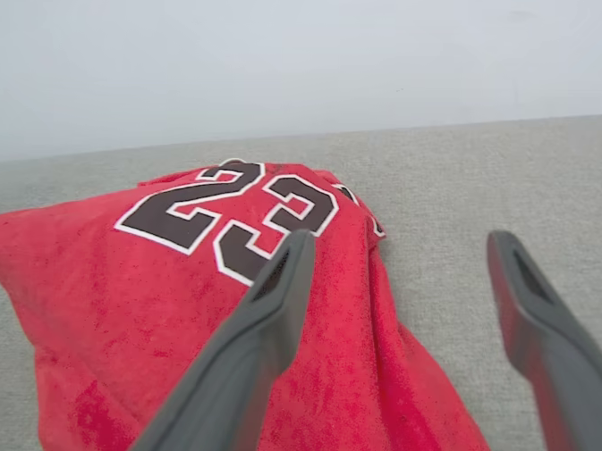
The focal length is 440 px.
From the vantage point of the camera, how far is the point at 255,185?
0.268m

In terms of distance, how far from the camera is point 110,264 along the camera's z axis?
0.241 m

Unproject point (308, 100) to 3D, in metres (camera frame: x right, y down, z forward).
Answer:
(0.011, -0.185, 0.650)

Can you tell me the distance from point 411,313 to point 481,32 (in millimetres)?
455

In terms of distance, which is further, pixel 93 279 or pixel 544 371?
pixel 93 279

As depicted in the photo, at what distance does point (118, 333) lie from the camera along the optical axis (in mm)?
228

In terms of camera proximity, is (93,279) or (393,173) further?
(393,173)

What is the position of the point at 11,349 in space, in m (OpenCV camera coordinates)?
(-0.176, 0.077, 0.307)

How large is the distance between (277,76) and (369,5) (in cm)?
16.3

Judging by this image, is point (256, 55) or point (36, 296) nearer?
point (36, 296)

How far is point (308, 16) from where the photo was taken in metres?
0.579

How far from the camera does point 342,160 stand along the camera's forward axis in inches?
16.31

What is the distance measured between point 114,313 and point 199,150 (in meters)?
0.304

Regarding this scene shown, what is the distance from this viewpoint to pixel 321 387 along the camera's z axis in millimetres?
199

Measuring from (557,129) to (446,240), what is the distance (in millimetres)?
218

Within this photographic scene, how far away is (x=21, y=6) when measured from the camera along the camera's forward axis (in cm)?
66.3

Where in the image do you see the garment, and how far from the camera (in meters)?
(327, 379), 0.200 meters

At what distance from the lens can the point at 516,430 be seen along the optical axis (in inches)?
7.42
